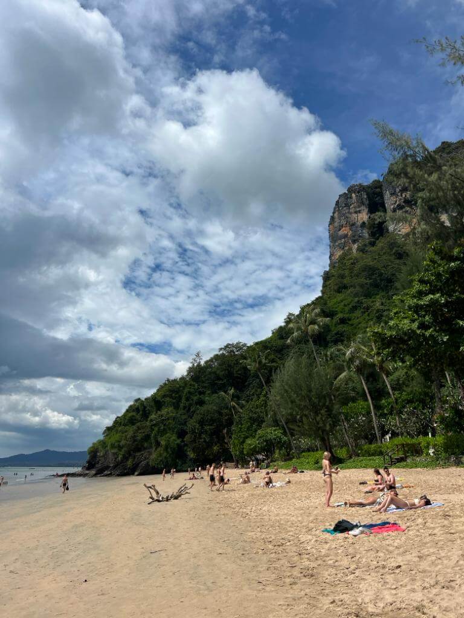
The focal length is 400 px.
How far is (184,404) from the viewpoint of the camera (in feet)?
225

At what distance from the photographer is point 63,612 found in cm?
578

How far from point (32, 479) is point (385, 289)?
7763cm

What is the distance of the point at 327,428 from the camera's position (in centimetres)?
3147

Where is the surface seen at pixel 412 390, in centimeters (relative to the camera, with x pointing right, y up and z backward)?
(1573, -709, -3447)

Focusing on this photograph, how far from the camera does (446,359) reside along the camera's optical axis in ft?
51.4

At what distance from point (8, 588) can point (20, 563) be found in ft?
7.69

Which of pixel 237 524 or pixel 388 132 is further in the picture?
pixel 388 132

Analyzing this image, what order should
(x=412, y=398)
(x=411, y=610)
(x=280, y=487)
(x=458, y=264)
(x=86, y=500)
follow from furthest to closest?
(x=412, y=398) → (x=86, y=500) → (x=280, y=487) → (x=458, y=264) → (x=411, y=610)

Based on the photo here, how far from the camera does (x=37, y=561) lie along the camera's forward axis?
9430 millimetres

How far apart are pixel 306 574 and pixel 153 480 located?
45.0 metres

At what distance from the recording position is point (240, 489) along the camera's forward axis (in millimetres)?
22875

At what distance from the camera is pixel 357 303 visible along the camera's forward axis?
69125 millimetres

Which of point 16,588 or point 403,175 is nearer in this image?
point 16,588

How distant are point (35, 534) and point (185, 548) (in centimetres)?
782

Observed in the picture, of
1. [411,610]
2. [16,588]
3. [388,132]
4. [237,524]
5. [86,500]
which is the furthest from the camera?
[86,500]

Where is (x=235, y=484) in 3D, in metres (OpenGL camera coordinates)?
(0.26, -11.68, -26.30)

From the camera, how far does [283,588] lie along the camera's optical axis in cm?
559

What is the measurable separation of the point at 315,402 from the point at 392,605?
2788cm

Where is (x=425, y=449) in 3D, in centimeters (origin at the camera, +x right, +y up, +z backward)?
(1154, -840, -2362)

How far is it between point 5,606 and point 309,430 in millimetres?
27867

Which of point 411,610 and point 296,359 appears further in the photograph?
point 296,359

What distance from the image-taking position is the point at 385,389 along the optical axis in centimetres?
4428
